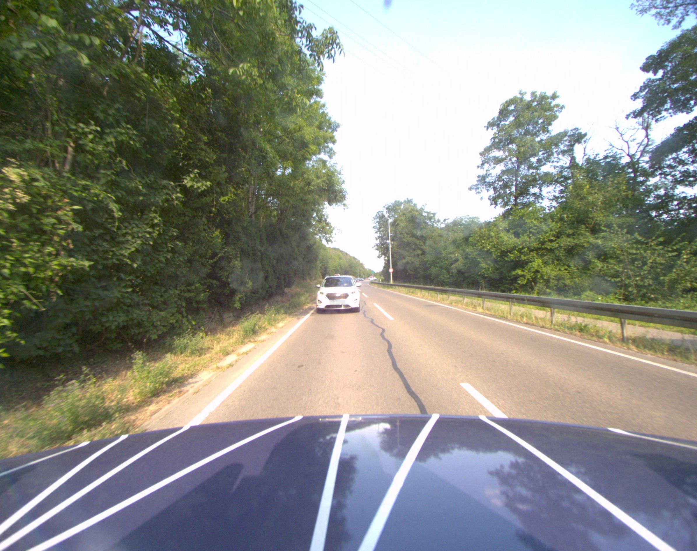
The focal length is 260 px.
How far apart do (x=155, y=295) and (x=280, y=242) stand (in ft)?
30.8

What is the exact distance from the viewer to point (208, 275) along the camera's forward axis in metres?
7.09

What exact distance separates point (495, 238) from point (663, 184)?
15.4 m

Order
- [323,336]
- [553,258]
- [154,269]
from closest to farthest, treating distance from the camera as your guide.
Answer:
[154,269] < [323,336] < [553,258]

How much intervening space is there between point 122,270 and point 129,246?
0.46m

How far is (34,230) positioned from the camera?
3050 millimetres

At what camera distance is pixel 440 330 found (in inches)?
323

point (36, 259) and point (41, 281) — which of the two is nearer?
point (41, 281)

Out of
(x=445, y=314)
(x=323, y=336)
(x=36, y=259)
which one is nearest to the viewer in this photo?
(x=36, y=259)

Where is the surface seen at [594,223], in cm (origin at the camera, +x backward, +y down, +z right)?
(-1401, -271, 1284)

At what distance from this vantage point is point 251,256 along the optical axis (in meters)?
8.82

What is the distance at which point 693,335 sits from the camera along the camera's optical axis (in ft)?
14.9

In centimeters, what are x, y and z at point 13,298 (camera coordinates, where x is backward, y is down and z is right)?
(-297, 26, -381)

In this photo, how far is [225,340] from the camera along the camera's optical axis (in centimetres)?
719

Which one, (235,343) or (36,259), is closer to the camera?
(36,259)

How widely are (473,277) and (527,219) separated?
6514 mm

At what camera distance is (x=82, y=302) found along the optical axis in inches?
159

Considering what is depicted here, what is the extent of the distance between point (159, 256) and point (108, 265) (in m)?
1.25

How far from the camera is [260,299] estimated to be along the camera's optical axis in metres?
10.7

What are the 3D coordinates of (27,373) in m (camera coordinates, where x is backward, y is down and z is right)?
(-3.55, 1.34, -4.40)

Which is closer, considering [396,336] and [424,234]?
[396,336]

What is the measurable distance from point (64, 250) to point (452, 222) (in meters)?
52.8

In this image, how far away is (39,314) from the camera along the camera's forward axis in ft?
10.9
